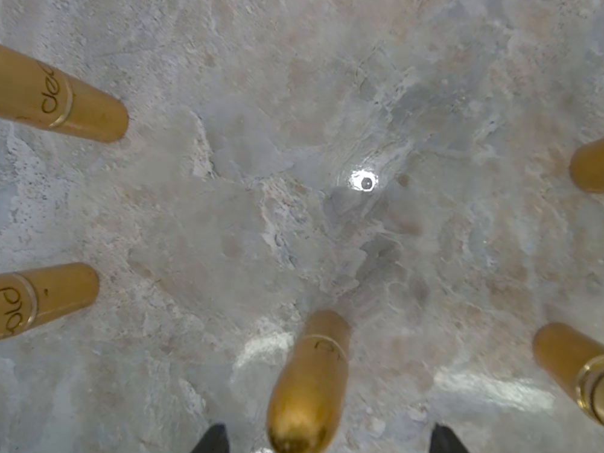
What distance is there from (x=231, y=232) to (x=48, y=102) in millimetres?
71

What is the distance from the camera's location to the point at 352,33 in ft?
0.507

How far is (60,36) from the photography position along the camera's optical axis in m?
0.174

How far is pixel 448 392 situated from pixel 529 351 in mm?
34

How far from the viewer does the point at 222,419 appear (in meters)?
0.168

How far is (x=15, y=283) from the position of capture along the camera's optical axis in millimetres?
138

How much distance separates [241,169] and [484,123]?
0.096 meters

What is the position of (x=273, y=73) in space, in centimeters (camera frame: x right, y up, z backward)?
(-1.1, 5.6, -16.0)

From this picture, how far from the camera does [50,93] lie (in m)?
0.129

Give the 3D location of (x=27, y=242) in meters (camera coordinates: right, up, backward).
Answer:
(-0.113, -0.006, -0.179)

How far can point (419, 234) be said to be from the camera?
0.153 m

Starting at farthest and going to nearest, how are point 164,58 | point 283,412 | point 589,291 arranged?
point 164,58 → point 589,291 → point 283,412

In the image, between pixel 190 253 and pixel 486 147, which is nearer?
pixel 486 147

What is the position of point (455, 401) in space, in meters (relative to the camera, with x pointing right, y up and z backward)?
(0.059, -0.063, -0.153)

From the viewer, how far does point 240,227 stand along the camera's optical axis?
0.539ft

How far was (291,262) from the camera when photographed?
16.1 cm

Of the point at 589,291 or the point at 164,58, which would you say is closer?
the point at 589,291

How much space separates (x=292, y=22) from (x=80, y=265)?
123 millimetres

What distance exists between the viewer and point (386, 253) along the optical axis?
155mm

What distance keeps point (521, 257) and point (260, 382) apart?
0.364 feet

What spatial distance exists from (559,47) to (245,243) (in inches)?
5.44

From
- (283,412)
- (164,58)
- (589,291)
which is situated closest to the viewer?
(283,412)
